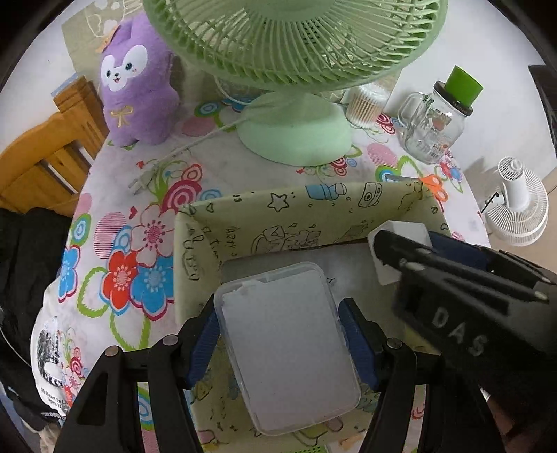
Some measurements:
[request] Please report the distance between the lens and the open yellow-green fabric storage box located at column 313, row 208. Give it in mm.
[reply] 140 mm
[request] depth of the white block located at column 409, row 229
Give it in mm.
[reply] 124 mm
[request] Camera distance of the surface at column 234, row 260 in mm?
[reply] 196 mm
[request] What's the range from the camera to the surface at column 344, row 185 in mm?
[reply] 133 mm
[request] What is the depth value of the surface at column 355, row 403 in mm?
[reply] 82 mm
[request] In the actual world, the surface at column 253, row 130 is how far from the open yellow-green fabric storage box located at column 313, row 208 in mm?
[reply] 187 mm
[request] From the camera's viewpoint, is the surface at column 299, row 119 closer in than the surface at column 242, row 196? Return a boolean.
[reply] false
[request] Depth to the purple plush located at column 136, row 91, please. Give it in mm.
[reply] 178 mm
